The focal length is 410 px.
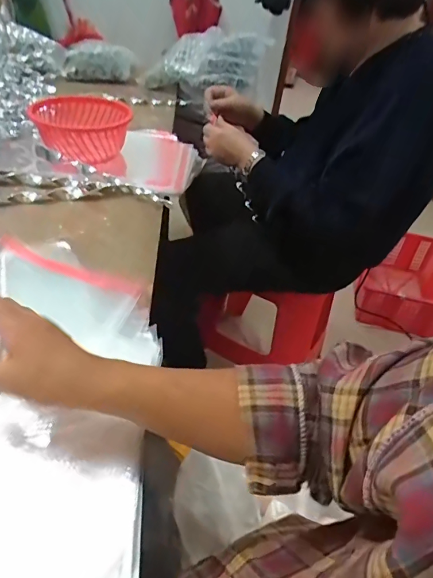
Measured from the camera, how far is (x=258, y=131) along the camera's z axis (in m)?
0.996

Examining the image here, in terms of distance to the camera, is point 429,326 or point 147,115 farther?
point 429,326

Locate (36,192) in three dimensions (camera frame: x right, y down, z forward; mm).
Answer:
(-296, -159, 669)

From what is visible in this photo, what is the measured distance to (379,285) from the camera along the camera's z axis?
6.286 ft

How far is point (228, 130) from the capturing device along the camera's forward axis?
0.858 metres

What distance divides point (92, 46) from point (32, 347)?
3.923 feet

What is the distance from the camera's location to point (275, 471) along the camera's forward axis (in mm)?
305

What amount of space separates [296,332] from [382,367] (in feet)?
2.737

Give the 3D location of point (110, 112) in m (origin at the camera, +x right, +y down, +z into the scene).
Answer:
(-0.216, -0.359, 0.830)

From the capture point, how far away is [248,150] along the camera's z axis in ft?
2.730

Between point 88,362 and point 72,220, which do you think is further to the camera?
point 72,220

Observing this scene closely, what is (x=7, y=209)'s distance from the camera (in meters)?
0.634

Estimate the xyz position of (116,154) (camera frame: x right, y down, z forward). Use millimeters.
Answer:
(-196, -263, 799)

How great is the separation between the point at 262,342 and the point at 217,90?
0.871 metres

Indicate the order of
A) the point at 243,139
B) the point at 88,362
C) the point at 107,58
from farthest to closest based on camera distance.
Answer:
the point at 107,58
the point at 243,139
the point at 88,362

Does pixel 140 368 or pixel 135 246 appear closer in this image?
pixel 140 368

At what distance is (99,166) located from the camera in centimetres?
78.1

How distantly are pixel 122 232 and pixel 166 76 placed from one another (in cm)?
82.8

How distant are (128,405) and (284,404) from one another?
0.120 meters

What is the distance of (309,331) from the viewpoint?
1103 millimetres

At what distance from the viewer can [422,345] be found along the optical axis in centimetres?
28.2

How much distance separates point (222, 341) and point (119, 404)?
872 millimetres

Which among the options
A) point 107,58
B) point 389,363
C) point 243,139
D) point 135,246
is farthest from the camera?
point 107,58
